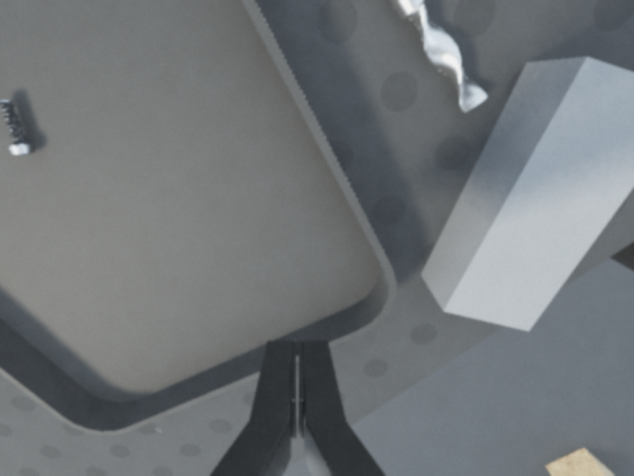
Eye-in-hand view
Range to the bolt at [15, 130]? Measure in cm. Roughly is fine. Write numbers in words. fourteen centimetres
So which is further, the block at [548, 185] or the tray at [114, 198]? the tray
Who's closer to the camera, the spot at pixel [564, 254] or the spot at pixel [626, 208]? the spot at pixel [564, 254]
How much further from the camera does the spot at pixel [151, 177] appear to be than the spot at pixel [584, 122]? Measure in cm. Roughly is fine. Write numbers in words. three centimetres
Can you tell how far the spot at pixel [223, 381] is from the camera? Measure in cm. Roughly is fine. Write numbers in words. twenty centimetres
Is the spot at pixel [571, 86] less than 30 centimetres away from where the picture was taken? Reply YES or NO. YES
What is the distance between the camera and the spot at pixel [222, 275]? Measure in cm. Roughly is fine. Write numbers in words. nineteen centimetres
